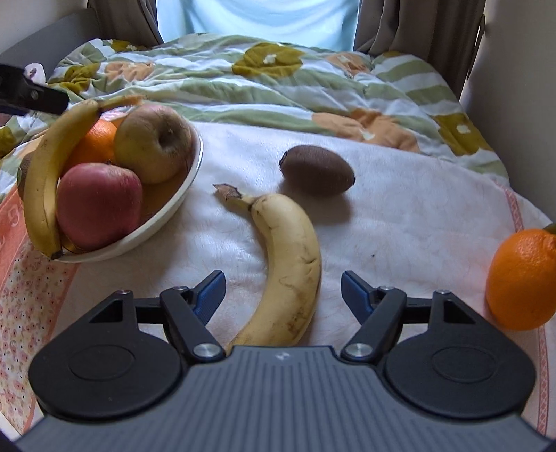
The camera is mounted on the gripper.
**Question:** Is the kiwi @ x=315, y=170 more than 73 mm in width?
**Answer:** no

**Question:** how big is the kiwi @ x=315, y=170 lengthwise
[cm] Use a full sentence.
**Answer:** In real life, the kiwi @ x=315, y=170 is about 6.6 cm long.

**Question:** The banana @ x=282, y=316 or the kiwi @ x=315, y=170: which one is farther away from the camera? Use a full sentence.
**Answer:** Out of the banana @ x=282, y=316 and the kiwi @ x=315, y=170, the one further from the camera is the kiwi.

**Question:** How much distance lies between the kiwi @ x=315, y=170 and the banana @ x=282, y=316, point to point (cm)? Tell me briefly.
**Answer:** Straight-line distance, the kiwi @ x=315, y=170 to the banana @ x=282, y=316: 13.5 cm.

